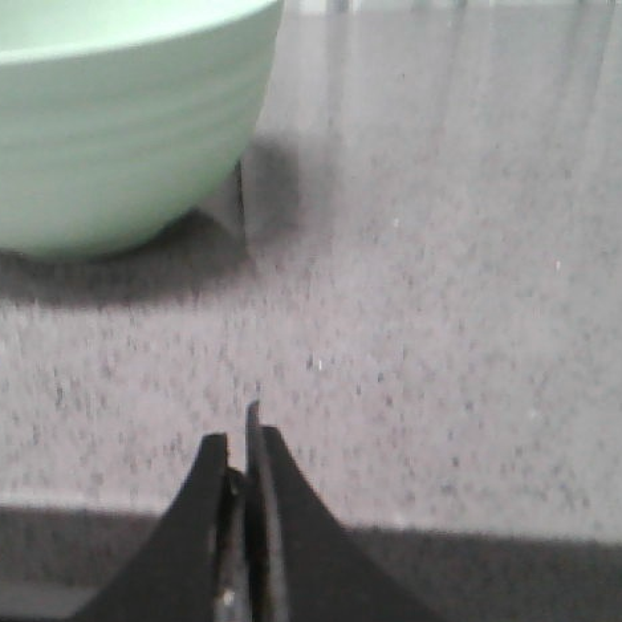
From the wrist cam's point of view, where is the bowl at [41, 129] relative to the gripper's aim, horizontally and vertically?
left by 62 mm / up by 50 mm

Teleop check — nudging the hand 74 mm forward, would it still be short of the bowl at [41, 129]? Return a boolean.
true

